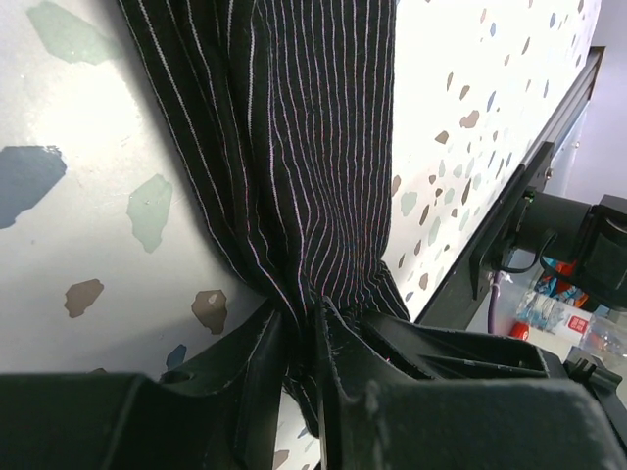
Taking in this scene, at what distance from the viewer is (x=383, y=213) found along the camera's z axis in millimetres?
175

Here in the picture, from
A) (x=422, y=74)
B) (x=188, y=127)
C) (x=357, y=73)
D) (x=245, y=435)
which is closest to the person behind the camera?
(x=245, y=435)

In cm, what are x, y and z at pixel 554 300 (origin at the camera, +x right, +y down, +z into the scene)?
(42.3, 11.2, 68.3)

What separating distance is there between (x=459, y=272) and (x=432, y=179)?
0.136 m

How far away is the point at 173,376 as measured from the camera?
0.236ft

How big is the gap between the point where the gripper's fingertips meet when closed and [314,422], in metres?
0.049

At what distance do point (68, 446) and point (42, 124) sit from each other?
0.226 feet

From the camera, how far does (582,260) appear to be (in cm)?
35.2

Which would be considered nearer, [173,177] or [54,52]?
[54,52]

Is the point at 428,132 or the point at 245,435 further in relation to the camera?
the point at 428,132

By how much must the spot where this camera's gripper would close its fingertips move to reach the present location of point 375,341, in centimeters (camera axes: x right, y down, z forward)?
(3.3, 2.1, 2.0)

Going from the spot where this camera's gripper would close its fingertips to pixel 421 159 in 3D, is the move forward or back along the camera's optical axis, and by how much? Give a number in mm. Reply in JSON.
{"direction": "forward", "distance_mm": 61}

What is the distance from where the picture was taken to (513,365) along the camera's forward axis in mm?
168

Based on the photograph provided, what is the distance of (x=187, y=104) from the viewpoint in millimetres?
93

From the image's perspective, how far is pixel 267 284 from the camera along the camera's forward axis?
127 millimetres

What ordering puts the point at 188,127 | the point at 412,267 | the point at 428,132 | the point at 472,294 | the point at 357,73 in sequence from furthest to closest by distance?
1. the point at 472,294
2. the point at 412,267
3. the point at 428,132
4. the point at 357,73
5. the point at 188,127

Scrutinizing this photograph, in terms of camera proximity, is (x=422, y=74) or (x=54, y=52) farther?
(x=422, y=74)

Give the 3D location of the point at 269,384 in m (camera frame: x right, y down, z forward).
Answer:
(-0.013, 0.038, 0.099)

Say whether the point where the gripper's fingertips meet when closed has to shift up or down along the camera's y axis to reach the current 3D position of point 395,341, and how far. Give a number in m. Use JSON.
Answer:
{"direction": "down", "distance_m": 0.021}

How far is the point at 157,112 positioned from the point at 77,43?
0.80 inches

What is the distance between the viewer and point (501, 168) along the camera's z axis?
33.6 cm

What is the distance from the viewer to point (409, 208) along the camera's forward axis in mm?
217

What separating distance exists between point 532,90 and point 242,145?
32.6 cm

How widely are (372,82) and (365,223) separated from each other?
2.24 inches

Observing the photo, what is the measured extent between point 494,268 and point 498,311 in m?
0.181

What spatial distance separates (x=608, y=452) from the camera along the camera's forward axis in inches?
1.20

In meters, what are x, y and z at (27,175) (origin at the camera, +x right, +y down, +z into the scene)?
(-0.058, -0.012, 0.075)
